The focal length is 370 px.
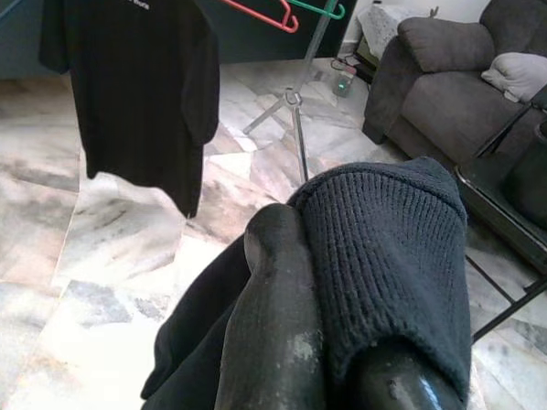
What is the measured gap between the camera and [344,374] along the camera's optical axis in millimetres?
69

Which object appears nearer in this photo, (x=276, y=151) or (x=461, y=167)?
(x=461, y=167)

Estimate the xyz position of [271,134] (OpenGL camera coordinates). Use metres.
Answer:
(-0.007, 0.302, -1.635)

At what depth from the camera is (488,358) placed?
1.146 meters

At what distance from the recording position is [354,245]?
71mm

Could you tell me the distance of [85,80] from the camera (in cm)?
90.9

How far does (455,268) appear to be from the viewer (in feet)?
0.279

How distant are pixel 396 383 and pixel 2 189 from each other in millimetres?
1329

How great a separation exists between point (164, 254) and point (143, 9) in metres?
0.636

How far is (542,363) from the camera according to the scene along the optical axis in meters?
1.179

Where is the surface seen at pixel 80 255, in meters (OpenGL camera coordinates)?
(-0.523, -0.138, -1.029)

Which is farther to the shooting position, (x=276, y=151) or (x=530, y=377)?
(x=276, y=151)

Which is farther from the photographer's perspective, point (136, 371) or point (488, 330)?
point (488, 330)

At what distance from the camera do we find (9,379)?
2.630 ft

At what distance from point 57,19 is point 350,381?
96.6 centimetres

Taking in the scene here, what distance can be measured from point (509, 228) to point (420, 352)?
1086 mm

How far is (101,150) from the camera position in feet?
3.594
